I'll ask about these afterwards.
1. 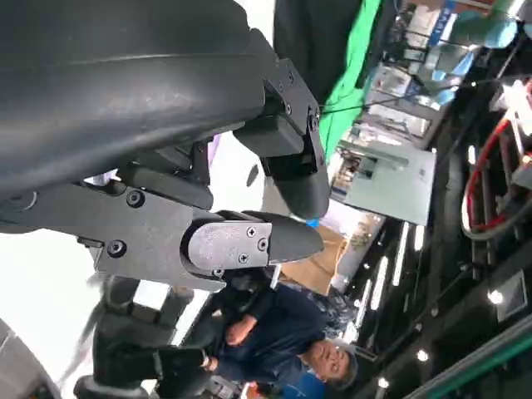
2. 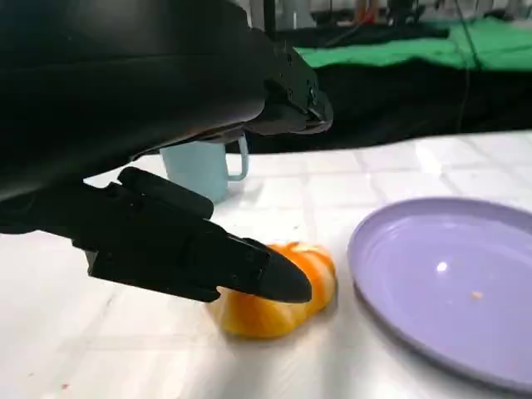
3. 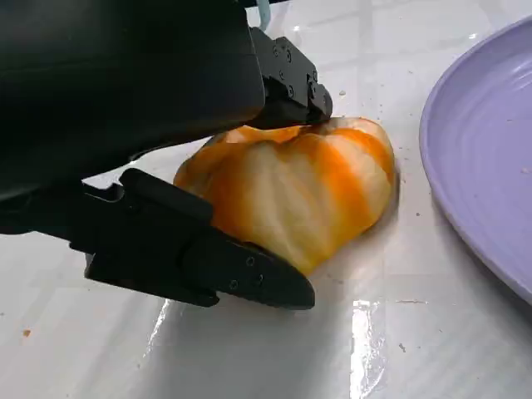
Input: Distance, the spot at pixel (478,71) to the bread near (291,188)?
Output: Roughly 119 mm in a straight line.
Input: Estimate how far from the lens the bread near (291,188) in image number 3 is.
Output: Close to 124 mm.
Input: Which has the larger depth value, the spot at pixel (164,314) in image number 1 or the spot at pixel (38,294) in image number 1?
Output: That's the spot at pixel (164,314) in image number 1.
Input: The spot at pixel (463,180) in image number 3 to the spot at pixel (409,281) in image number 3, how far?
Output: About 51 mm apart.
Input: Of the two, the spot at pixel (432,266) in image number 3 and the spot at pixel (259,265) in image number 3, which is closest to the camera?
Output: The nearer one is the spot at pixel (259,265) in image number 3.
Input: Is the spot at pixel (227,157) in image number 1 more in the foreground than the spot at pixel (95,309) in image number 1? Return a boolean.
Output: False
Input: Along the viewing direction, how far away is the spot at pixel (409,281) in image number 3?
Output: Roughly 130 mm from the viewpoint.
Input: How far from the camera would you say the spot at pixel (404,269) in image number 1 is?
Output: The spot at pixel (404,269) in image number 1 sits about 4332 mm away.
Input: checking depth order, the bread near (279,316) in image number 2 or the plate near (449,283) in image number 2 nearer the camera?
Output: Going with the bread.
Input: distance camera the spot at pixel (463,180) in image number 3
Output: The spot at pixel (463,180) in image number 3 sits about 141 mm away.
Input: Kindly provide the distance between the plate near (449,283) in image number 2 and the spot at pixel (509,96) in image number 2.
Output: Around 657 mm, point to point.
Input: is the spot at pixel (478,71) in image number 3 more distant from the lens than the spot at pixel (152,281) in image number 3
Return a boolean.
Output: True
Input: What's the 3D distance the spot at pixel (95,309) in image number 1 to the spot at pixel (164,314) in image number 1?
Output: My estimate is 76 mm.
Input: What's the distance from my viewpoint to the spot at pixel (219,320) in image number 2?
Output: Roughly 237 mm from the viewpoint.
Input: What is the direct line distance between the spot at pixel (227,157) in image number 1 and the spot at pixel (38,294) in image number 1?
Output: Roughly 358 mm.
